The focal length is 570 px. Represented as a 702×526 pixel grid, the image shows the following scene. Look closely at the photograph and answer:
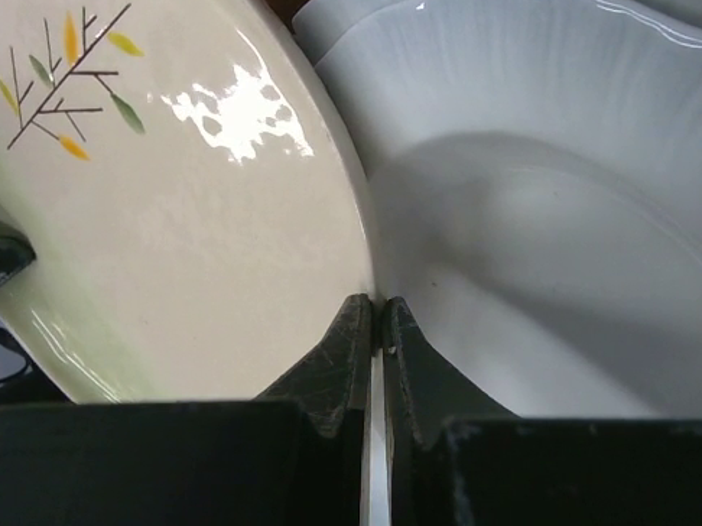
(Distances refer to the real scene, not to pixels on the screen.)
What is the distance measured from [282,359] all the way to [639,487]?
0.519 ft

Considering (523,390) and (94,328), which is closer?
(523,390)

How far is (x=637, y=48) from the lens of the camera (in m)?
0.088

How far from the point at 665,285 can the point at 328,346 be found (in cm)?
7.7

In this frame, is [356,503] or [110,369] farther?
[110,369]

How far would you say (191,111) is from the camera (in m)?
0.157

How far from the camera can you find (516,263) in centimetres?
15.1

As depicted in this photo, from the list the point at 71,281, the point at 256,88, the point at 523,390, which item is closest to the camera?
the point at 256,88

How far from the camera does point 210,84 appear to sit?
0.149 metres

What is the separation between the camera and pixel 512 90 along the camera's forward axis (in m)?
0.109

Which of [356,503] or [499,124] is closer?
[356,503]

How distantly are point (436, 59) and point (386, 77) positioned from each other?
14 mm

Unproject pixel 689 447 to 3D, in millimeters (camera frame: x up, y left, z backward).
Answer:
(-11, -19, -32)

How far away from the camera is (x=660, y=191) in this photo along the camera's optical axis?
0.343 ft

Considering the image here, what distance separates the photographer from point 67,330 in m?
0.243

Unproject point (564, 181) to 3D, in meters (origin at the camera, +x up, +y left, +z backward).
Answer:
(0.018, -0.048, -0.124)

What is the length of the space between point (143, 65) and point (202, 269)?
63mm

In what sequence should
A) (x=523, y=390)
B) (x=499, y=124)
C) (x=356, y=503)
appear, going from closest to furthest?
(x=356, y=503), (x=499, y=124), (x=523, y=390)

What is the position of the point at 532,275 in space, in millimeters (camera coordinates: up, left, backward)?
(-3, -48, -149)

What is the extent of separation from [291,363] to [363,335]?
7.4 centimetres

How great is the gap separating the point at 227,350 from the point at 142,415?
0.164 metres

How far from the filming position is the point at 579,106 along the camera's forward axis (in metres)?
0.103

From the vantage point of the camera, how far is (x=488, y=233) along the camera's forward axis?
152 millimetres
